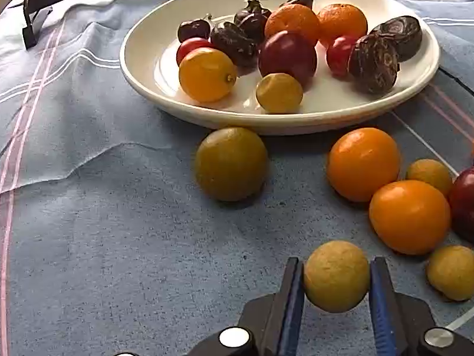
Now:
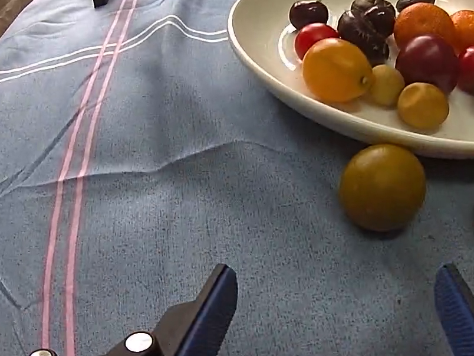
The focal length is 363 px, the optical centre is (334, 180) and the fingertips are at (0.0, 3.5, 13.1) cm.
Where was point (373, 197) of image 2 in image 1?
[217, 172]
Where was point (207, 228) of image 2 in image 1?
[100, 214]
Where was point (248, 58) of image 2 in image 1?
[131, 76]
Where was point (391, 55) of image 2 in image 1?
[257, 54]
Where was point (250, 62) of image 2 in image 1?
[132, 80]
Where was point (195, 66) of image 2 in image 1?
[98, 89]
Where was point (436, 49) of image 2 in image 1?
[291, 42]
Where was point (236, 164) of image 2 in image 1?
[121, 162]
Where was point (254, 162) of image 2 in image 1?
[133, 158]
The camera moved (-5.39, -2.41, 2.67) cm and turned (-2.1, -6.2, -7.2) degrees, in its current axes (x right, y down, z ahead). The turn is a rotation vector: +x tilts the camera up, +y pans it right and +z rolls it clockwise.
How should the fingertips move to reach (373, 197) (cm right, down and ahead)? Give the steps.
Same point in image 1: (217, 172)
Lens distortion: small
Without the rotation = (217, 172) rotated by (2.1, 6.2, 7.2) degrees = (261, 147)
Parallax in x = 261 - 373 = -112 px
Pixels from centre = 261 - 334 = -73 px
Depth = (focal length · move right - pixels from centre · move ahead) / parallax = (363 · (-5.39) - (-73) · 2.67) / (-112) = (-1956.57 - (-194.91)) / (-112) = -1761.66 / (-112) = 15.7 cm
Right of the camera = (x - centre x) · depth / focal length = (373 - 334) · 15.7 / 363 = 1.7 cm
Down from the camera = (y - centre y) · depth / focal length = (197 - 180) · 15.7 / 363 = 0.7 cm
Offset = (right, down, depth) - fingertips = (1.7, 0.7, 15.7) - (0.0, 3.5, 13.1) = (1.7, -2.8, 2.6) cm
Between the fingers? no
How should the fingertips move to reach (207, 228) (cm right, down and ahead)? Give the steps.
Same point in image 1: (100, 214)
Lens distortion: too large to triangulate
Depth ≈ 15.7 cm
Right of the camera ≈ -5.8 cm
Down from the camera ≈ 2.2 cm
Offset = (right, down, depth) - fingertips = (-5.8, 2.2, 15.7) - (0.0, 3.5, 13.1) = (-5.8, -1.3, 2.6) cm
Between the fingers? no
